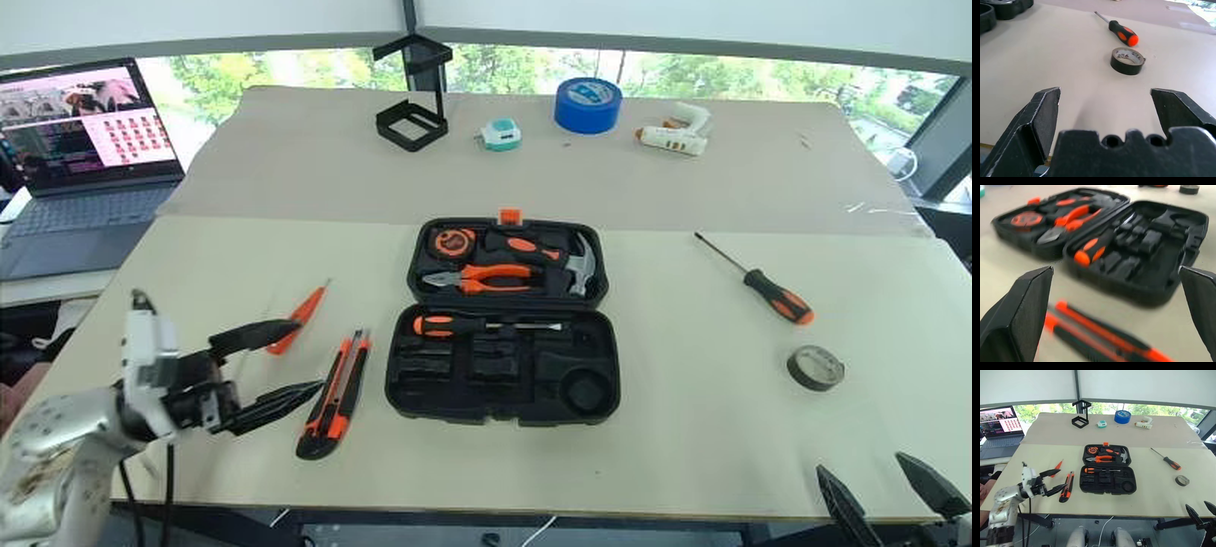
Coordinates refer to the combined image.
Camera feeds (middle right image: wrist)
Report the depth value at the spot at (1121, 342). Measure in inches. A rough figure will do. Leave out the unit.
6

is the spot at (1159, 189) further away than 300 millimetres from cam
yes

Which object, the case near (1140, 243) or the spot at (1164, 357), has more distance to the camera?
case near (1140, 243)

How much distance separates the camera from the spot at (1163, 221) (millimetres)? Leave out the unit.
306

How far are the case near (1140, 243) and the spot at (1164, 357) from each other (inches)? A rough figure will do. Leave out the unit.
6

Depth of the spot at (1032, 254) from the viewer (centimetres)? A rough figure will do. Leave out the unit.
26

